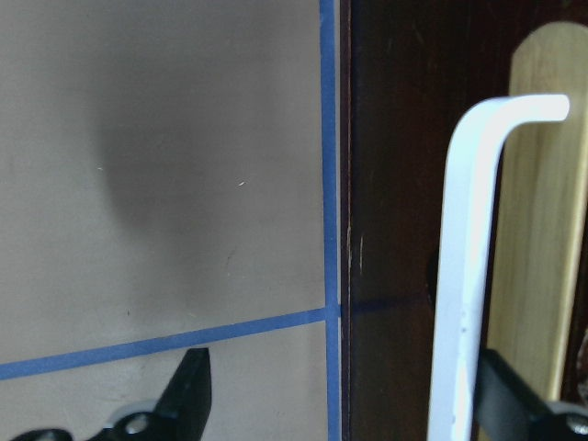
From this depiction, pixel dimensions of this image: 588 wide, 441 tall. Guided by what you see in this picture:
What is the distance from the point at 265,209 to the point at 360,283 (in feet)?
0.256

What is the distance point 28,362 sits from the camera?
0.248m

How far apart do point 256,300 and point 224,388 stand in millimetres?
65

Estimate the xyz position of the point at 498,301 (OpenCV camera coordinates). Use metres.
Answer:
(0.072, 0.028, 0.151)

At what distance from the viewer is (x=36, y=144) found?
22.6 cm

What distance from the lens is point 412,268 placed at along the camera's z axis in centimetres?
22.6

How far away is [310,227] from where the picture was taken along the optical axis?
287mm

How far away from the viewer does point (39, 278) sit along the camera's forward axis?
240 mm

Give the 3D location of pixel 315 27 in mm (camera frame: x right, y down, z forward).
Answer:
(12, -119, 261)

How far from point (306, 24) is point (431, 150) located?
0.119m

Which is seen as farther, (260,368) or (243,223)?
(260,368)

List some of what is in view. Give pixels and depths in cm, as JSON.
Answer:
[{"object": "drawer", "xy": [395, 165], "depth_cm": 22.7}, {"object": "pale wooden strip", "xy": [542, 184], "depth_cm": 13.1}, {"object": "white handle", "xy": [469, 266], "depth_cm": 12.5}]

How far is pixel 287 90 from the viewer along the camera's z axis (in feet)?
0.862

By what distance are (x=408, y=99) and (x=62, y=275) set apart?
0.698 ft

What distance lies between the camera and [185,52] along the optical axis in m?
0.240

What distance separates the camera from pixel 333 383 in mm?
317

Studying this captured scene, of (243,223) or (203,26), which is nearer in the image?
(203,26)

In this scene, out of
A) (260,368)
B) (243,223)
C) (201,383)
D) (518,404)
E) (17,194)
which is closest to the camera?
(518,404)
